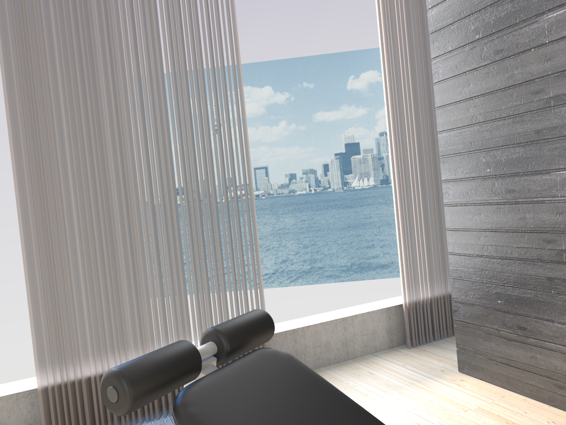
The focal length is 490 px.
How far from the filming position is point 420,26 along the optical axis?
10.2 ft

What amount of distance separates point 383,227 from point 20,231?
30.3 meters

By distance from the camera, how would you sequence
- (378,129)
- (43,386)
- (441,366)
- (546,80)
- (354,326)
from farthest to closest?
(378,129)
(354,326)
(441,366)
(43,386)
(546,80)

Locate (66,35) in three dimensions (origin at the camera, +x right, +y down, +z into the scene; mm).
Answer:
(-978, -799, 2210)

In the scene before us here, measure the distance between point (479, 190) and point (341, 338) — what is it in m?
1.18

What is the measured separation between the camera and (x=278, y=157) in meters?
31.8

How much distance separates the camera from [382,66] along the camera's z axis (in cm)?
300

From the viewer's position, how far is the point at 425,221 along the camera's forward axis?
310 cm

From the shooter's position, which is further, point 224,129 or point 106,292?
point 224,129

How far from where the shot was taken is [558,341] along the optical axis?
2.05 metres

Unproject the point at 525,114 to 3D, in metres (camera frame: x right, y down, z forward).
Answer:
(1.03, -0.42, 2.09)

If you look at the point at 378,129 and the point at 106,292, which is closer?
the point at 106,292

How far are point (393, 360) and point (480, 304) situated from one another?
687 millimetres

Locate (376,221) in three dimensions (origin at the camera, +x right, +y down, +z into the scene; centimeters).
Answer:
(599, 55, 3153)

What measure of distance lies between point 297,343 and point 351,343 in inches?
14.5

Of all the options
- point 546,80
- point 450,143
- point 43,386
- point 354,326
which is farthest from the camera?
point 354,326

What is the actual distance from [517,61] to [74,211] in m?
2.04

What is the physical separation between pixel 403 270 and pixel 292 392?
2.18 meters

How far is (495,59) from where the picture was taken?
219cm

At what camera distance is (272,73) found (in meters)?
31.6

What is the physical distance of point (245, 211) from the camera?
3212 centimetres

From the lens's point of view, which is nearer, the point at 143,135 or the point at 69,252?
the point at 69,252

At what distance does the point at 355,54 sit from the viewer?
102 ft
